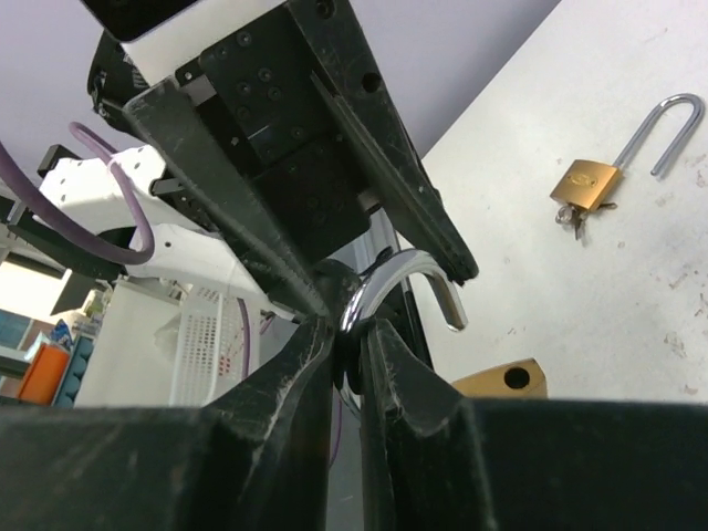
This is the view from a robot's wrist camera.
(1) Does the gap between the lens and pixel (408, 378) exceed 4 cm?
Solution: Yes.
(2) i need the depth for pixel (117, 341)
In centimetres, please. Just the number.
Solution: 270.0
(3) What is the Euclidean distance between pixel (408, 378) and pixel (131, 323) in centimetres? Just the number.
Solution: 307.7
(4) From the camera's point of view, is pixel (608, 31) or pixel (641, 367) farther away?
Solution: pixel (608, 31)
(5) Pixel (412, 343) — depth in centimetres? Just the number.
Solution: 59.7
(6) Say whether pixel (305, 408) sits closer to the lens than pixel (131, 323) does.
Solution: Yes.
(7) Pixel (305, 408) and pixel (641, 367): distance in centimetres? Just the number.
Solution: 37.1
